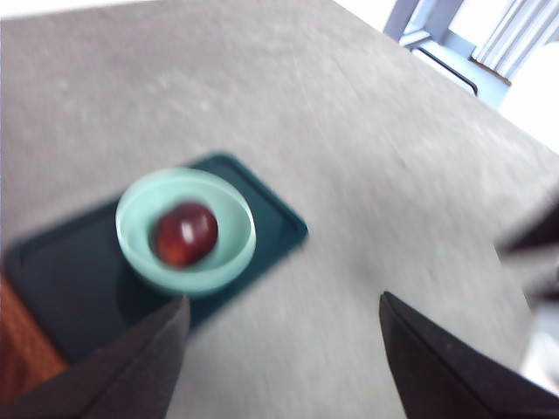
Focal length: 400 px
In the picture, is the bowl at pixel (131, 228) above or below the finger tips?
Above
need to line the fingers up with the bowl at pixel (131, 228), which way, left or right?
Left
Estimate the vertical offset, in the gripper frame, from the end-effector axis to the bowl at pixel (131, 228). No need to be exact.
Down 0.07 m
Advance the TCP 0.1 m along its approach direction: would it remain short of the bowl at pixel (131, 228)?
Yep
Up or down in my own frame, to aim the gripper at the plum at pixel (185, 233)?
Down
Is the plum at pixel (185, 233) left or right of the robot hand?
Left
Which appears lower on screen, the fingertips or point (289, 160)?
The fingertips
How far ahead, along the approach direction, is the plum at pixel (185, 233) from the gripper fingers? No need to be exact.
0.22 m
